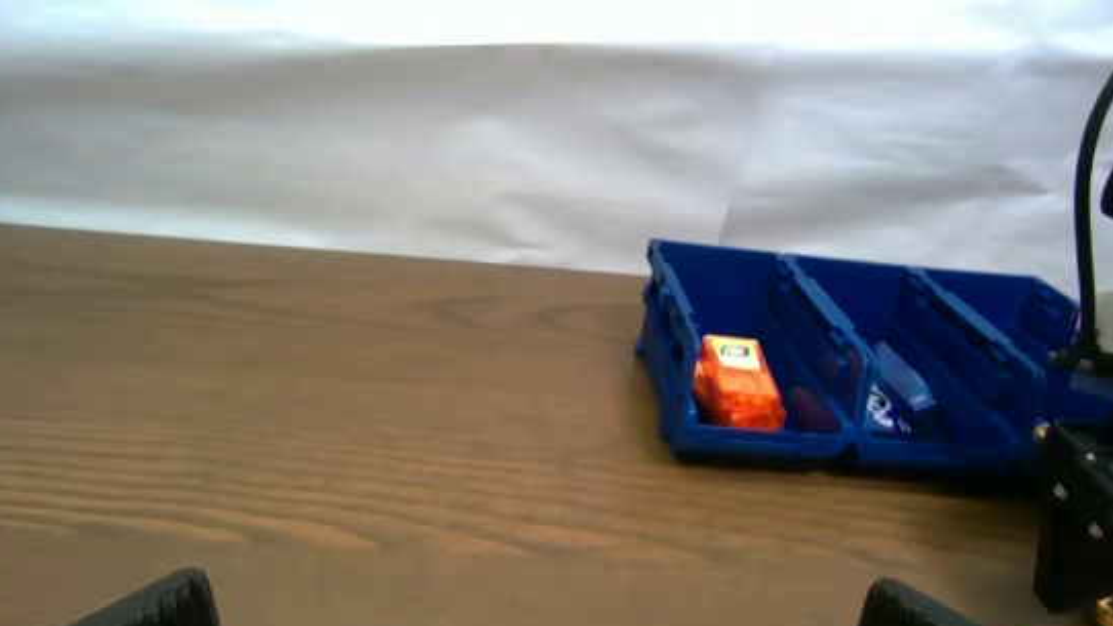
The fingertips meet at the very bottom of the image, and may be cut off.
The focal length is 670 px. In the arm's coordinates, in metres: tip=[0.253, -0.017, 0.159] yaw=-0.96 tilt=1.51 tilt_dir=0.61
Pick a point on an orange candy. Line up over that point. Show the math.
Orange candy: pixel (736, 390)
Going straight down, the gripper lands: below the image
Gap right in the image ≈ 0.120 m
Gap up in the image ≈ 0.271 m
Image right, in the arm's axes = (cos(yaw), sin(yaw)) = (cos(-0.96), sin(-0.96)) = (0.574, -0.819)
Image up, in the arm's axes = (-sin(yaw), cos(yaw)) = (0.819, 0.574)
Move = gap right × image right + gap up × image up = 0.120 × (0.574, -0.819) + 0.271 × (0.819, 0.574) = (0.291, 0.057) m
New position = tip + move = (0.253, -0.017) + (0.291, 0.057) = (0.544, 0.040) m
Distance to move = √(0.291² + 0.057²) = 0.297 m
Lined up to begin with (within 0.02 m)? 0.297 ≥ 0.02, so no
